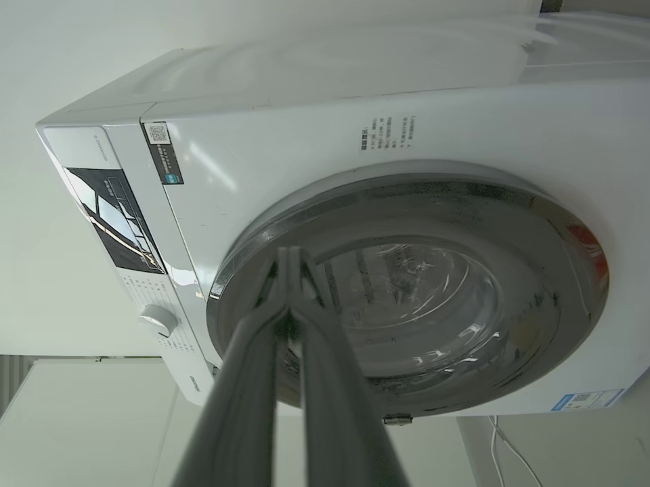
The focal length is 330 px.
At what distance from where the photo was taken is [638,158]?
35.6cm

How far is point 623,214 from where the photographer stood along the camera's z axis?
0.395 m

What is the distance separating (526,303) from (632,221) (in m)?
0.143

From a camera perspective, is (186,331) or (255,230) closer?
(255,230)

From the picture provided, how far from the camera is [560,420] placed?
860mm

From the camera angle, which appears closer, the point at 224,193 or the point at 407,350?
the point at 224,193

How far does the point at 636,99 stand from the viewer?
0.321 metres

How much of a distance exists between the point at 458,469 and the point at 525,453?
31.5 centimetres

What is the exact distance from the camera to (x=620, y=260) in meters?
0.438

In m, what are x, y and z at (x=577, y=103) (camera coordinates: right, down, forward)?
(0.226, -0.126, 0.318)

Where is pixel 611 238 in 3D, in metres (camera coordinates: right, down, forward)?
(0.328, -0.006, 0.415)

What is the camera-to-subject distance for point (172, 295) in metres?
0.451

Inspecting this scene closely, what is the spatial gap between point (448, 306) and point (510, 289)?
12.2cm

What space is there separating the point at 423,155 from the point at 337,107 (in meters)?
0.096

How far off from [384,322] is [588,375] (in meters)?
0.350

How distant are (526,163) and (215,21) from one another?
2.369 feet

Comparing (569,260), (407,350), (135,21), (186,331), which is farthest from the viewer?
(135,21)

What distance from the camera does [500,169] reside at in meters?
0.351

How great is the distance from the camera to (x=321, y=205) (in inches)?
12.77

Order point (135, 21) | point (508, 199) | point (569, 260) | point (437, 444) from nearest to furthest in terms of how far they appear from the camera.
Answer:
point (508, 199) → point (569, 260) → point (135, 21) → point (437, 444)

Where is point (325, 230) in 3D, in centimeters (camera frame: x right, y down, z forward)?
(-0.1, -1.3, 33.4)

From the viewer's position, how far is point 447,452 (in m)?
1.295
